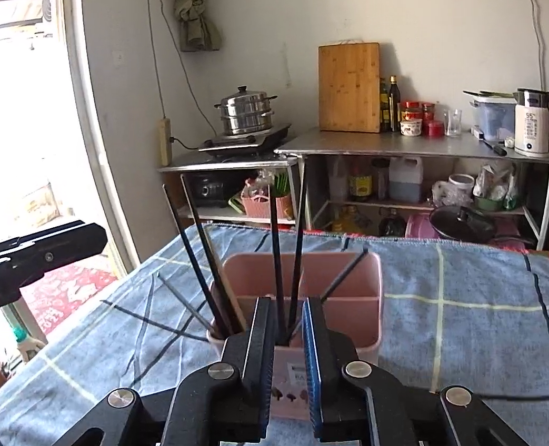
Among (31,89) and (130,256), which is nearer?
(130,256)

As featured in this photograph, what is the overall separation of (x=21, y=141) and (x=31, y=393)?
3193mm

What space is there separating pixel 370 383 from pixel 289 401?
24.4 centimetres

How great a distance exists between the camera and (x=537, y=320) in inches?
12.09

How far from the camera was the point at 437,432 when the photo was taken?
0.195 ft

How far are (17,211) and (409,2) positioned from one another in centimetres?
415.7

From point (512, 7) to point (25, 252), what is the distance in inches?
69.44

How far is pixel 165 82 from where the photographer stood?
4.856 feet

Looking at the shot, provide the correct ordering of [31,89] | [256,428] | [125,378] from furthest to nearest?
1. [31,89]
2. [125,378]
3. [256,428]

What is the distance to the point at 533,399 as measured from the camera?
215mm

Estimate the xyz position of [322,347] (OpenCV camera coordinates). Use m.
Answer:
(0.014, 0.037, 0.091)

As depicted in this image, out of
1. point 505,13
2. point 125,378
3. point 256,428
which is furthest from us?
point 505,13

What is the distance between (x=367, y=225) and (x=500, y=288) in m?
1.265

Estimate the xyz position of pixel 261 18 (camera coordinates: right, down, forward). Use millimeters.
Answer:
(-79, -1090, 1482)

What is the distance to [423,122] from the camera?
1308mm

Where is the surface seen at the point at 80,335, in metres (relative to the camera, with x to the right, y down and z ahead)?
(-0.313, 0.179, 0.432)

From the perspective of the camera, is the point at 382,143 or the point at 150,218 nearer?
the point at 382,143

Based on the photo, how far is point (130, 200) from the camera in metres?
1.419

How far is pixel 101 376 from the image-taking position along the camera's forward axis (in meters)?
0.351

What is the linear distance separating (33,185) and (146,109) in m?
2.843

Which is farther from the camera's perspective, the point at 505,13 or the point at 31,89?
the point at 31,89

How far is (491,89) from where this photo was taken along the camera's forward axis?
115.6 centimetres

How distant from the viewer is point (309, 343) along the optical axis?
0.314 feet
